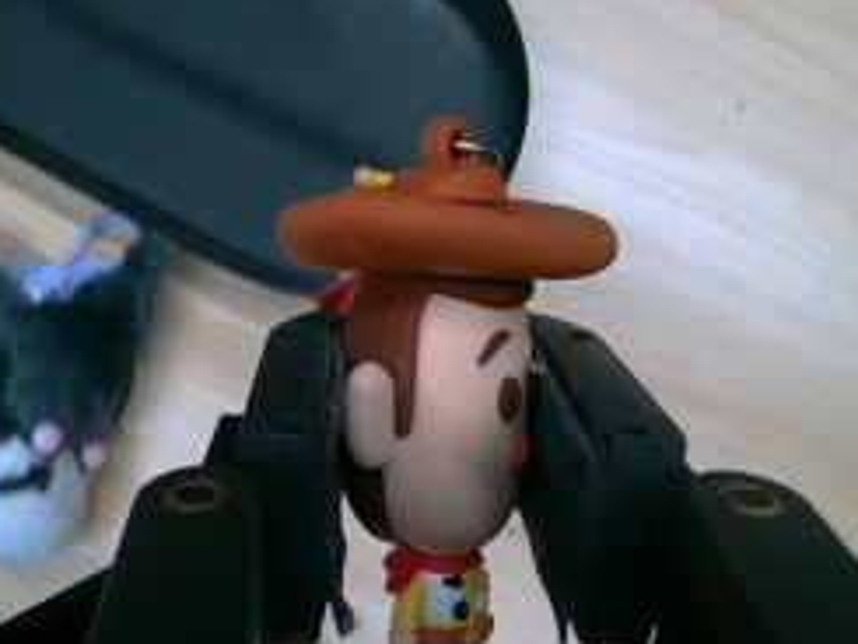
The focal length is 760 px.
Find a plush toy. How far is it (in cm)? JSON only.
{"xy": [40, 323], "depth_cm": 27.5}
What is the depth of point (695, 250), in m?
0.310
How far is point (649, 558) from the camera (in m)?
0.078
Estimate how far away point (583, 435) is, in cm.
8.0
